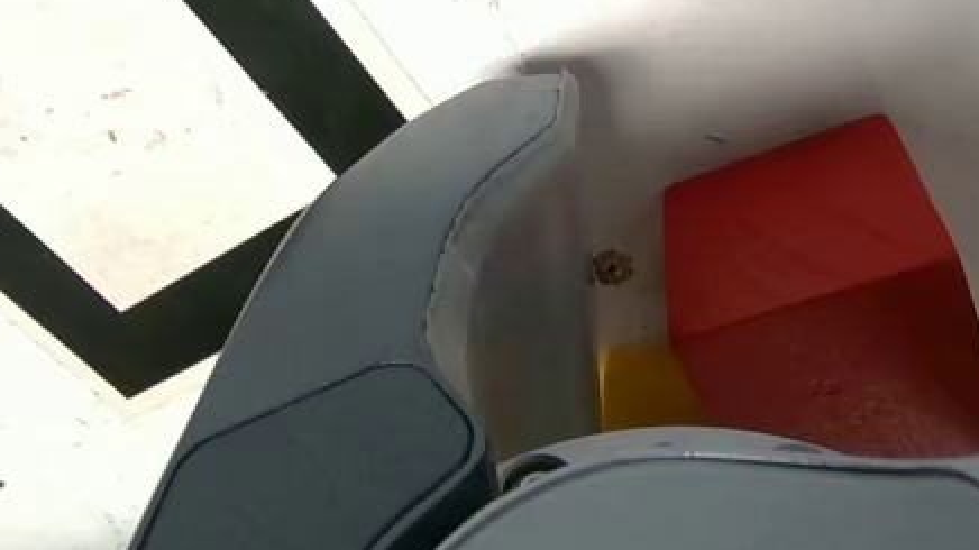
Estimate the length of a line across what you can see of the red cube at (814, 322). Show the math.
Real size ≈ 3.8 cm
Edge pixels: (685, 366), (962, 274)
Size in the image = sqrt((962 - 685)^2 + (366 - 274)^2) = 292 px
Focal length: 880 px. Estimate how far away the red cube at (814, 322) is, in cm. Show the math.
Distance from the camera = focal length * real size / size in the image = 880 * 3.8 / 292 = 11.5 cm
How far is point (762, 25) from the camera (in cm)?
13.9
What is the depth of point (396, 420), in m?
0.070
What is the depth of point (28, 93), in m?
0.154
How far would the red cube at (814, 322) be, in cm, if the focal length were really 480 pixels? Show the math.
Distance from the camera = focal length * real size / size in the image = 480 * 3.8 / 292 = 6.2 cm
